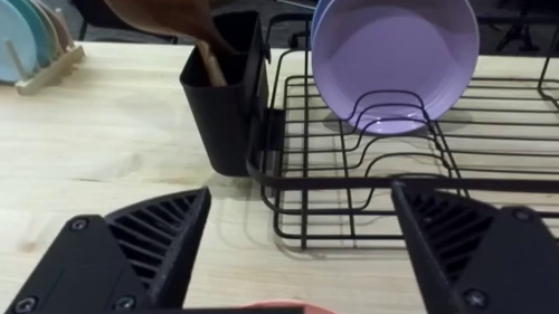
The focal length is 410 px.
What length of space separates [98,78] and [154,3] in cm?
35.0

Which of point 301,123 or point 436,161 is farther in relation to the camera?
point 301,123

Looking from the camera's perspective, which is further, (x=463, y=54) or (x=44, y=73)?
(x=44, y=73)

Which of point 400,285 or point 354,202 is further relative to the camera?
point 354,202

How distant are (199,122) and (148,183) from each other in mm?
116

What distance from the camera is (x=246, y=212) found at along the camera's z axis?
14.96 inches

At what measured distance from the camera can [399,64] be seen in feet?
1.444

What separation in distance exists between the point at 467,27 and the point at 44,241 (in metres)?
0.449

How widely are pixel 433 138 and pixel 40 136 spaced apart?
1.465ft

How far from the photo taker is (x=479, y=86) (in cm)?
54.0

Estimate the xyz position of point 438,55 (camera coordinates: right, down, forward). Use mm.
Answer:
(172, -110, 433)

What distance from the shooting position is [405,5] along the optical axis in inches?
16.38

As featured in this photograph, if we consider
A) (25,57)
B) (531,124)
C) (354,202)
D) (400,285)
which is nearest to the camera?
(400,285)

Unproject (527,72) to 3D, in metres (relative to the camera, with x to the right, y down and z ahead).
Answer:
(0.352, -0.121, 0.566)

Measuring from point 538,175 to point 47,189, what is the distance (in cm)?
49.2

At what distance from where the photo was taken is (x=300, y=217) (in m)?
0.372

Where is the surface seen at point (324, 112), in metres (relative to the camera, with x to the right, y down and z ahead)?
(0.056, -0.055, 0.500)

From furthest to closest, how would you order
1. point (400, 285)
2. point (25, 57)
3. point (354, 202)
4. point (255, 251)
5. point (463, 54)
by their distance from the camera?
point (25, 57)
point (463, 54)
point (354, 202)
point (255, 251)
point (400, 285)

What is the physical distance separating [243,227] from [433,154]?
0.717 ft

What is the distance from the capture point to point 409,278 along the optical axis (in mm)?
321

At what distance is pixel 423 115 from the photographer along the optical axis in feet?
1.477

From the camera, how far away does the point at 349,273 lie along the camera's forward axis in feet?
1.072

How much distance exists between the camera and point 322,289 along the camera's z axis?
0.316 meters
